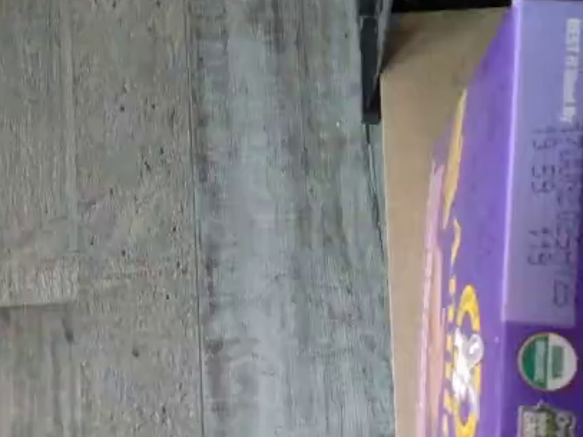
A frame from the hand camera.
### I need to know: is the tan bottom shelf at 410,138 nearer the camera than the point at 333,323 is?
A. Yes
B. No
A

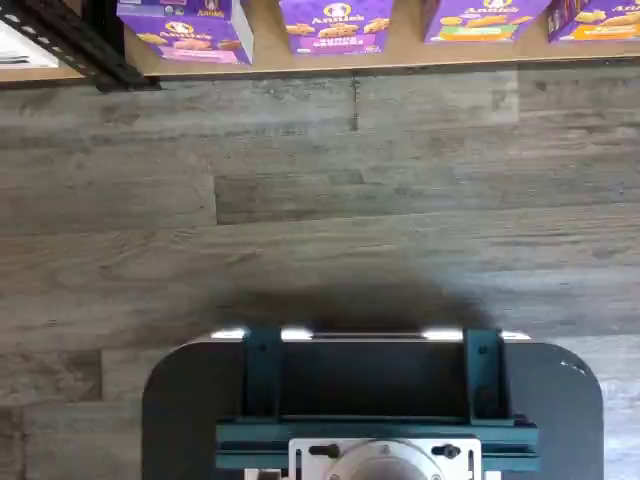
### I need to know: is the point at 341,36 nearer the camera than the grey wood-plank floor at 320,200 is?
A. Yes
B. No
A

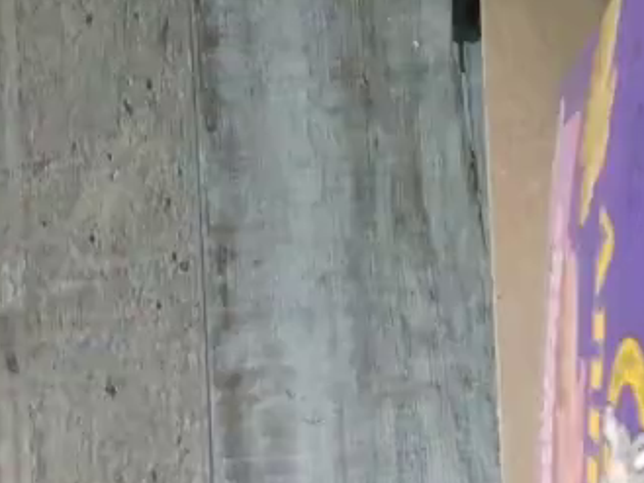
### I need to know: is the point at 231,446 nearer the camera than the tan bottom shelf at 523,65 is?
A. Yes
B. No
B

